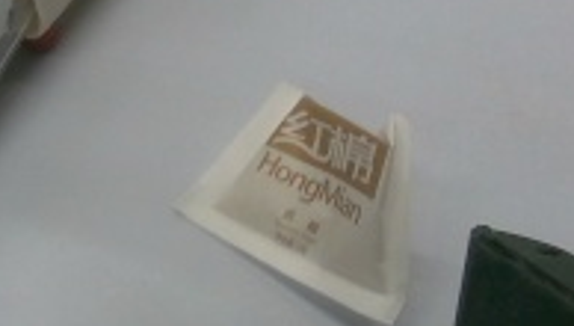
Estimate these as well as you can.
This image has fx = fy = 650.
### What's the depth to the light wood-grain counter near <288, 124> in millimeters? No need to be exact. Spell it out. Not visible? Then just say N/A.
N/A

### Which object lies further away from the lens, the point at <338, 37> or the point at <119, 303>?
The point at <338, 37>

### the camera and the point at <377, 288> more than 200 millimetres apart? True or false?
False

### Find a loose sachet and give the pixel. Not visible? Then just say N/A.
<309, 197>

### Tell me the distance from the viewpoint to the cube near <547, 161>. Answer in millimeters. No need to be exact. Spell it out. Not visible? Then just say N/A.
N/A

